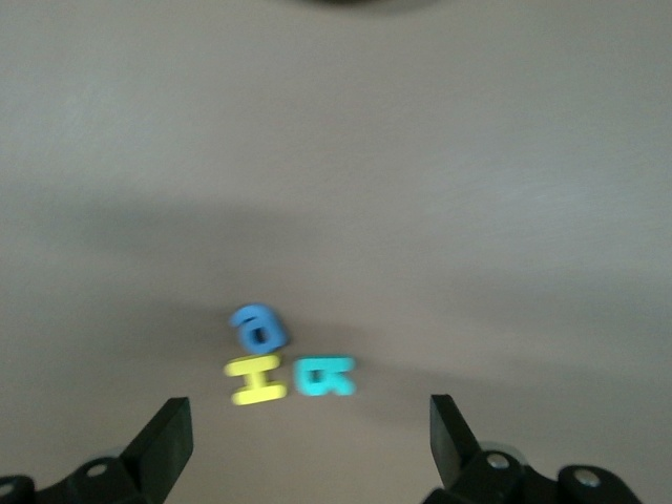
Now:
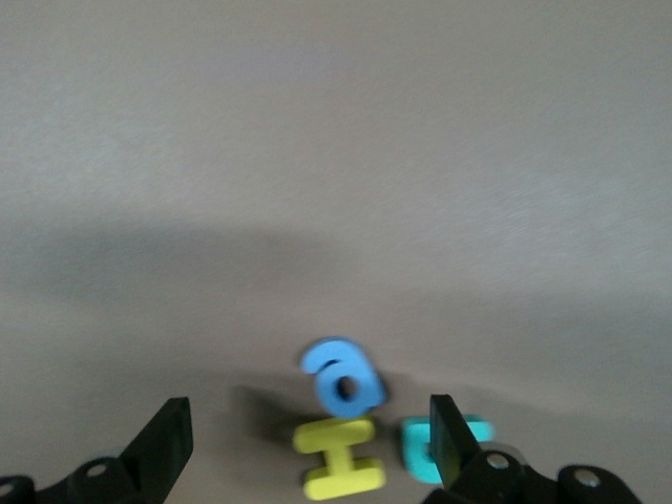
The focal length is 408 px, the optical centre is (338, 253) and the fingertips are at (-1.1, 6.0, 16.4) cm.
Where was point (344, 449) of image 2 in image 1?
[259, 374]
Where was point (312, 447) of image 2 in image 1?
[237, 372]
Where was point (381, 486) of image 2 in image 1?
[283, 397]
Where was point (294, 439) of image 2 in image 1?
[225, 367]
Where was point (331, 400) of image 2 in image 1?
[248, 343]
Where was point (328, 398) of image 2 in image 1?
[246, 342]
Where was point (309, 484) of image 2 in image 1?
[234, 395]
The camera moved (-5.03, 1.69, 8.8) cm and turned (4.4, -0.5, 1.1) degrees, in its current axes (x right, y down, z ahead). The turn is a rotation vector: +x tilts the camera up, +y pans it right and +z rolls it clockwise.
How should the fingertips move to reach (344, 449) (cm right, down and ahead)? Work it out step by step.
In image 1: (259, 374)
Lens distortion: small
Without the rotation = (259, 374) rotated by (-4.4, 0.5, -1.1) degrees = (263, 410)
Disparity in x = 263 − 344 = -81 px
Pixels from centre = 263 − 338 = -75 px
Depth = (focal length × move right − pixels from centre × move ahead) / disparity = (408 × (-5.03) − (-75) × 8.8) / (-81) = (-2052.24 − (-660)) / (-81) = -1392.24 / (-81) = 17.2 cm
Right of the camera = (x − centre x) × depth / focal length = (344 − 338) × 17.2 / 408 = 0.3 cm
Down from the camera = (y − centre y) × depth / focal length = (449 − 253) × 17.2 / 408 = 8.3 cm
From the fingertips = (right, down, depth) − fingertips = (0.3, 8.3, 17.2) − (-1.1, 6.0, 16.4) = (1.4, 2.3, 0.8) cm
Between the fingers? no
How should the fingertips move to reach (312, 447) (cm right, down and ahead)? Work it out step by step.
In image 1: (237, 372)
Lens distortion: small
Without the rotation = (237, 372) rotated by (-4.4, 0.5, -1.1) degrees = (241, 409)
Disparity in x = 241 − 312 = -71 px
Pixels from centre = 241 − 338 = -97 px
Depth = (focal length × move right − pixels from centre × move ahead) / disparity = (408 × (-5.03) − (-97) × 8.8) / (-71) = (-2052.24 − (-853.6)) / (-71) = -1198.64 / (-71) = 16.9 cm
Right of the camera = (x − centre x) × depth / focal length = (312 − 338) × 16.9 / 408 = -1.1 cm
Down from the camera = (y − centre y) × depth / focal length = (447 − 253) × 16.9 / 408 = 8.0 cm
From the fingertips = (right, down, depth) − fingertips = (-1.1, 8.0, 16.9) − (-1.1, 6.0, 16.4) = (0.0, 2.0, 0.5) cm
Between the fingers? no
